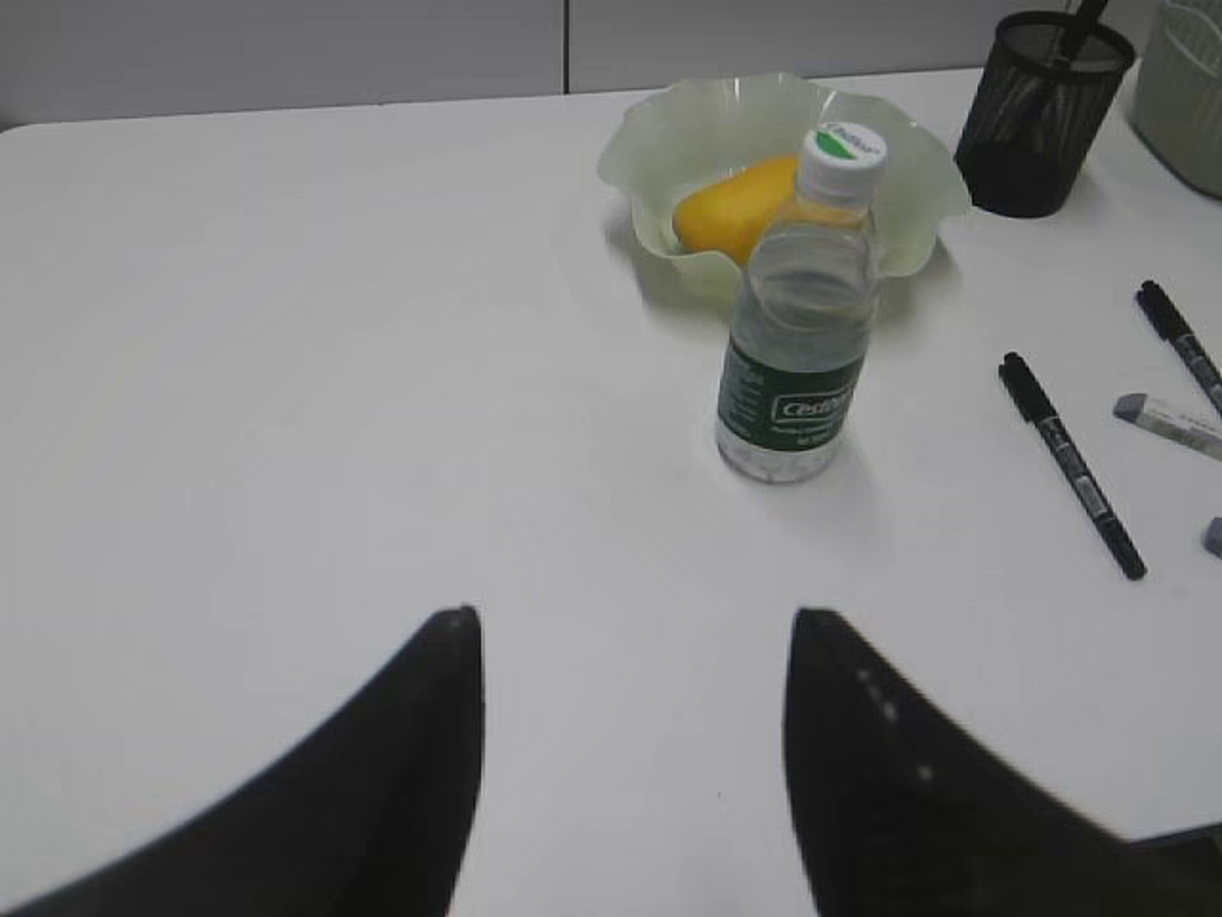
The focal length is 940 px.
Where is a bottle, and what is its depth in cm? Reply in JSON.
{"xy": [804, 314], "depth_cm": 37.8}
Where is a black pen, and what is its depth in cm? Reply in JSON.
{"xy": [1028, 396], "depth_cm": 49.2}
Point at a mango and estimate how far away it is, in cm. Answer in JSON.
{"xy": [722, 218], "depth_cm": 53.0}
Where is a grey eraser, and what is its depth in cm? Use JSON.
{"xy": [1211, 539], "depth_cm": 43.6}
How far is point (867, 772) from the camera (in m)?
0.086
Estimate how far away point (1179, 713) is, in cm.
38.2
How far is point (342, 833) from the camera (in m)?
0.071
